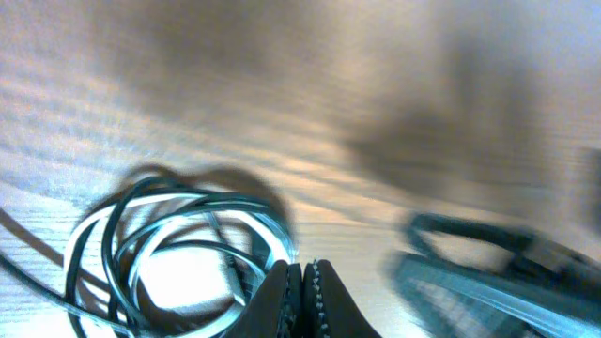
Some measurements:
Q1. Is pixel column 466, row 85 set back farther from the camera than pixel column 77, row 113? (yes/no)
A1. Yes.

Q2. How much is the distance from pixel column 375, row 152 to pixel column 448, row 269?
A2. 10.9 cm.

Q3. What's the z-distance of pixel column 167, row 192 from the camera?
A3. 16.8 cm.

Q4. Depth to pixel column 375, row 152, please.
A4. 22.2 cm.

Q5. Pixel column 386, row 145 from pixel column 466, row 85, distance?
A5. 9.2 cm.

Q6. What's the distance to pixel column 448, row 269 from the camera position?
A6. 12.8 cm.

